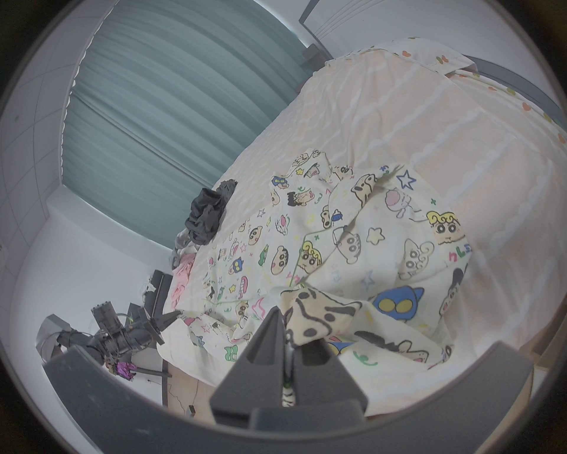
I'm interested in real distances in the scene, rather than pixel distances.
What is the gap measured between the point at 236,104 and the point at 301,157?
129.5 cm

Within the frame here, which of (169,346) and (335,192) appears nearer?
(335,192)

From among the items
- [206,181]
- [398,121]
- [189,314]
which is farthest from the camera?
[206,181]

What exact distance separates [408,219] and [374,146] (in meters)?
0.152

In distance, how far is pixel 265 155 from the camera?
68.7cm

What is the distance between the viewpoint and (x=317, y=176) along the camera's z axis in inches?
11.04

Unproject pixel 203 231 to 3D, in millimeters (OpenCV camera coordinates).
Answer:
(-344, 18, 614)

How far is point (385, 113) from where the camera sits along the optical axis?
0.705 ft

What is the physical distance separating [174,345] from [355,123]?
3.202ft

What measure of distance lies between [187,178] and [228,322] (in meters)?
1.789

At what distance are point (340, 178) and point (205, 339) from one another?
0.416 m

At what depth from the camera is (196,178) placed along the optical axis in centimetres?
157.5

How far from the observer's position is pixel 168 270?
2.102 meters

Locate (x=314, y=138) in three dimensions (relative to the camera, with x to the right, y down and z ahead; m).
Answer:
(0.090, -0.252, 0.396)

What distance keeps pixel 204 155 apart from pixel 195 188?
434 mm

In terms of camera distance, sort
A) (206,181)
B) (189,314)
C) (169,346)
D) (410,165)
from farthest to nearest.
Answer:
(206,181), (169,346), (189,314), (410,165)

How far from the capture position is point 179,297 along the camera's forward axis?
2.201 feet

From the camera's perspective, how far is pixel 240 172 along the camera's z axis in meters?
0.893

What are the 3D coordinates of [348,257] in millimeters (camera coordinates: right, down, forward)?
(86, 40, 191)

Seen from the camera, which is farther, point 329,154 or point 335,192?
point 329,154

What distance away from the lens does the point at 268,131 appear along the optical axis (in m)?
0.935

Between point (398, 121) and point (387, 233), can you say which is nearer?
point (387, 233)

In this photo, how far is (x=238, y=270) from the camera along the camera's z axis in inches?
14.61
